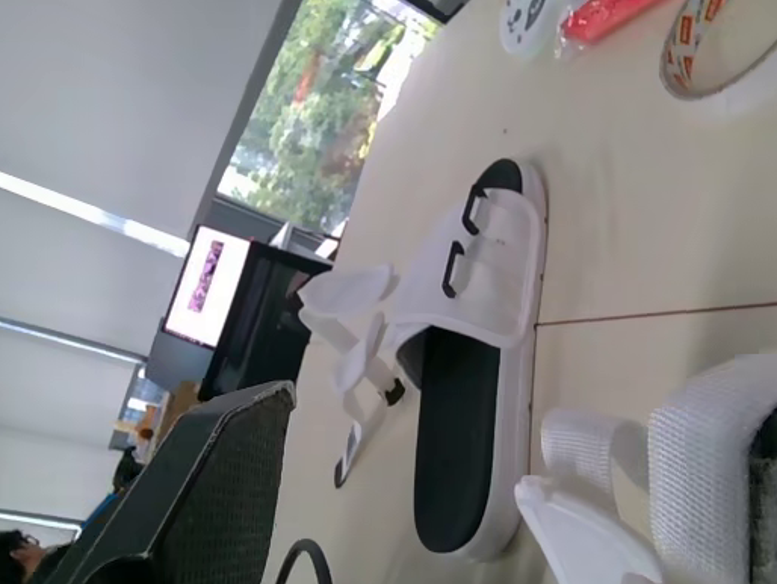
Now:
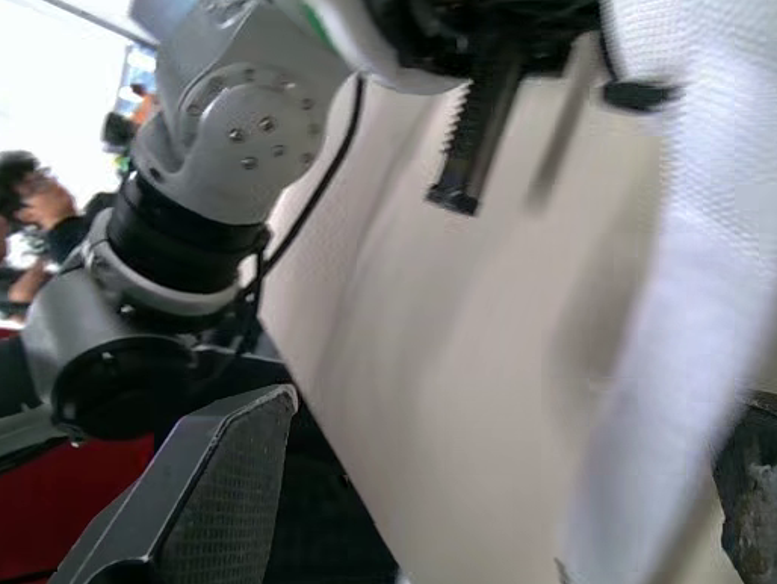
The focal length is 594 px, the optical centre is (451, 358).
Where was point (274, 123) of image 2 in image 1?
out of view
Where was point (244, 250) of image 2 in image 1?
out of view
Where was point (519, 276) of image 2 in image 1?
out of view
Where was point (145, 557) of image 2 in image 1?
on the gripper
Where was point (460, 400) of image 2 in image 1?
out of view
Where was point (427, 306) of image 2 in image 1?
out of view
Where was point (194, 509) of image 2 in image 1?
on the gripper
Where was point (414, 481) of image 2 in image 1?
out of view
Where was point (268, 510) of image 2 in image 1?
on the gripper
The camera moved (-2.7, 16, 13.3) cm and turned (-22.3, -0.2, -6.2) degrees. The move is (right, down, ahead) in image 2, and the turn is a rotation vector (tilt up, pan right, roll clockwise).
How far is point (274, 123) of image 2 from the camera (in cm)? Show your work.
Same point in image 1: out of view, so can't triangulate
Depth by eye ~ 19.6 cm
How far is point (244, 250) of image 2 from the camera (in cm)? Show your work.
Same point in image 1: out of view, so can't triangulate
Depth by eye ~ 24.4 cm
